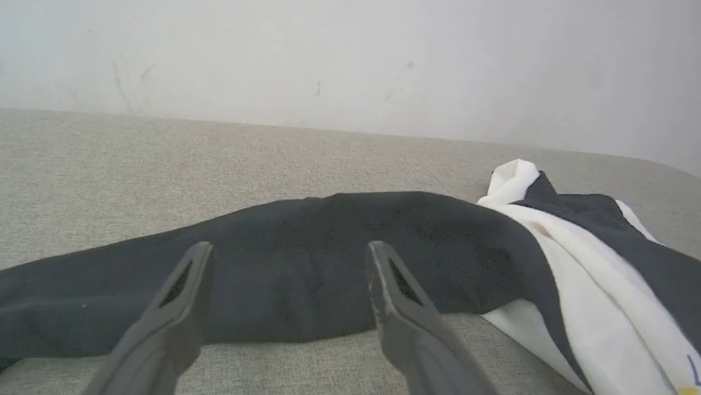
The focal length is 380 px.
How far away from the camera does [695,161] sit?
2.784 ft

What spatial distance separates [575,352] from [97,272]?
22.2cm

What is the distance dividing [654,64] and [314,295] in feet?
2.445

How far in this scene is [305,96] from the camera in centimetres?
55.5

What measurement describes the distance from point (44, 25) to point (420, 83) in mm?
495

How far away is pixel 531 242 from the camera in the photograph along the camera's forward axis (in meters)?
0.202

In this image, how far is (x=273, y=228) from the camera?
0.689 ft

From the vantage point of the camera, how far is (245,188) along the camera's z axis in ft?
0.898

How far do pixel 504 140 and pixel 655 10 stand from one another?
275mm

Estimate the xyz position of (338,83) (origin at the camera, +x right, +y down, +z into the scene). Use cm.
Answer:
(-1.8, -16.3, 55.5)

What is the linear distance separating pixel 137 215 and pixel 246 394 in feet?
0.434

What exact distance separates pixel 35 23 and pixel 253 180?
1.241ft

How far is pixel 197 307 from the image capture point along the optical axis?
0.268 feet

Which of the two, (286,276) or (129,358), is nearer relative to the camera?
(129,358)

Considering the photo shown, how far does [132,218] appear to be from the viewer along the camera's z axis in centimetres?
22.2

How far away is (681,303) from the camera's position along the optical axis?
0.203m

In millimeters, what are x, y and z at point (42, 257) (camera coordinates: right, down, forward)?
(-161, 32, 184)

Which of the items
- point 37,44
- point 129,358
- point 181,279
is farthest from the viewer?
point 37,44

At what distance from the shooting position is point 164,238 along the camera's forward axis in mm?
205

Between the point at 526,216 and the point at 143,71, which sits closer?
the point at 526,216

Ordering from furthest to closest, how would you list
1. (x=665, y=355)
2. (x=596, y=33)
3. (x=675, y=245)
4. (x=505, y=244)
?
(x=596, y=33), (x=675, y=245), (x=505, y=244), (x=665, y=355)

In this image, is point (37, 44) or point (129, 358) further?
point (37, 44)

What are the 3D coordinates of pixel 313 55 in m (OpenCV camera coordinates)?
(-0.051, -0.191, 0.520)
